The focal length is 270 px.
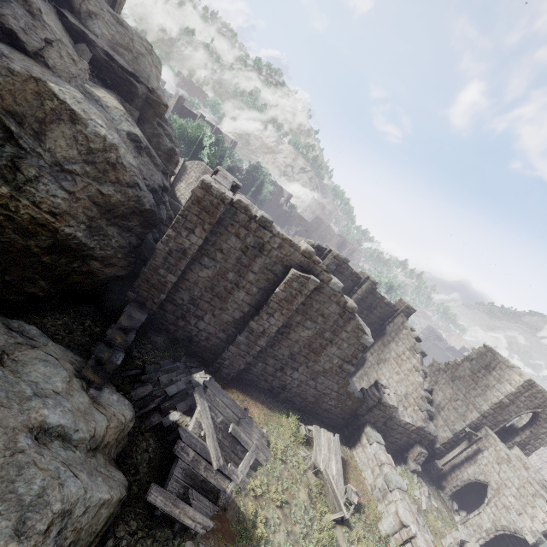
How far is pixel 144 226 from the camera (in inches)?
452

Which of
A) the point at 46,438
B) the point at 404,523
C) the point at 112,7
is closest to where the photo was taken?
the point at 46,438

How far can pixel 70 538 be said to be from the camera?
198 inches

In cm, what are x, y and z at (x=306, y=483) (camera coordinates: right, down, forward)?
(137, 874, 1139)

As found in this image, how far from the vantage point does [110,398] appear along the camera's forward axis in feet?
25.9

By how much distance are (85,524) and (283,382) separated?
10.3 meters

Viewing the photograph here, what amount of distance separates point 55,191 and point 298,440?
1394 centimetres

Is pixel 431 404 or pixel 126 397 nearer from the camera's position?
pixel 126 397

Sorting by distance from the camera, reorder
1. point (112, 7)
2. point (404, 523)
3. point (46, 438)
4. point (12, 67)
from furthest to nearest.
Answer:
point (112, 7) → point (404, 523) → point (12, 67) → point (46, 438)

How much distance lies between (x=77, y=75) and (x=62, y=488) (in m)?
12.5

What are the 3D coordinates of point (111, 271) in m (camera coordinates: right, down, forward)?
(-6.63, -0.09, 11.19)

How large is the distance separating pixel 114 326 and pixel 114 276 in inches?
103

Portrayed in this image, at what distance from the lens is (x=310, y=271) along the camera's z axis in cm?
1215

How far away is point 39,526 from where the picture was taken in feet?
15.0

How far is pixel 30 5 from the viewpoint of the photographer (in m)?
10.2

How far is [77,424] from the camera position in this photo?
6426 millimetres

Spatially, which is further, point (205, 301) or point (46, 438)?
point (205, 301)

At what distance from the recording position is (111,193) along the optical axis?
9430mm

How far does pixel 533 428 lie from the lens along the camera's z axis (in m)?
19.9

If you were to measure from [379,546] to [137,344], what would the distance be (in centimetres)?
1306

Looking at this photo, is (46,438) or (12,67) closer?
(46,438)

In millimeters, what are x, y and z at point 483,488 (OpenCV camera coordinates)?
(15751, 16136, 20531)

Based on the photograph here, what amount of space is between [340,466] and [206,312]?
9.59 m
